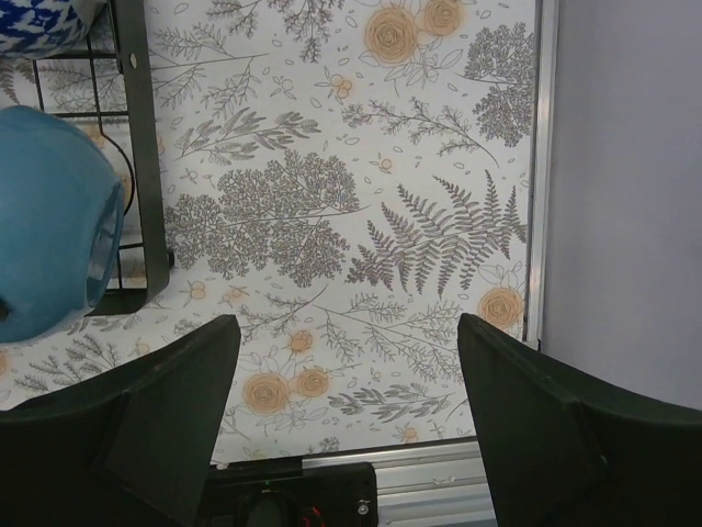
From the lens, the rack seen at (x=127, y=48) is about 247mm away.
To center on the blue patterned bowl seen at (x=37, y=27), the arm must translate left.
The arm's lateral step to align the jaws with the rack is 129mm to the left.
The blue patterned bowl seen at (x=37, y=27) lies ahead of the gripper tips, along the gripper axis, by 157mm.
